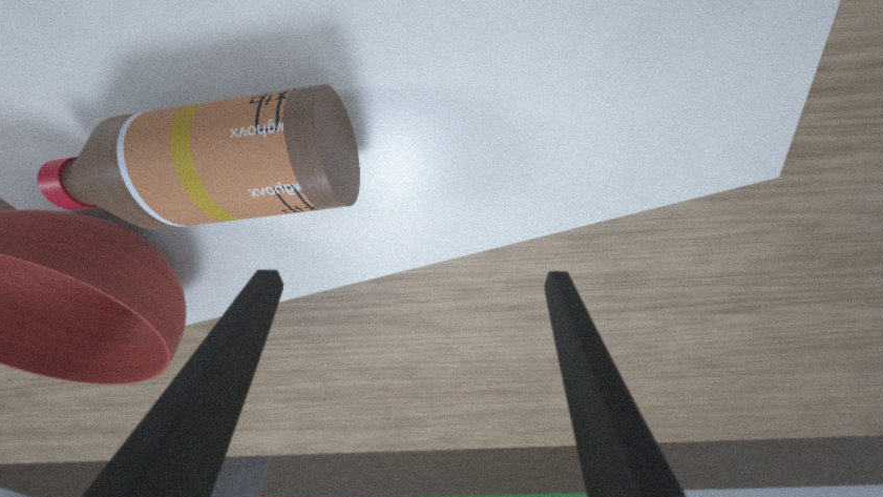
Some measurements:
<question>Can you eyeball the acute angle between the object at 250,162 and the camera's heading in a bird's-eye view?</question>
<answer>~82 deg</answer>
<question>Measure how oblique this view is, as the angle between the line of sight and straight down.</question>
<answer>~42 deg</answer>
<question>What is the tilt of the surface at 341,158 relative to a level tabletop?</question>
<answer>~90 deg</answer>
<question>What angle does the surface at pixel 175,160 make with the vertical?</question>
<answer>~58 deg</answer>
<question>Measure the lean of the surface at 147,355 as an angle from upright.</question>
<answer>~12 deg</answer>
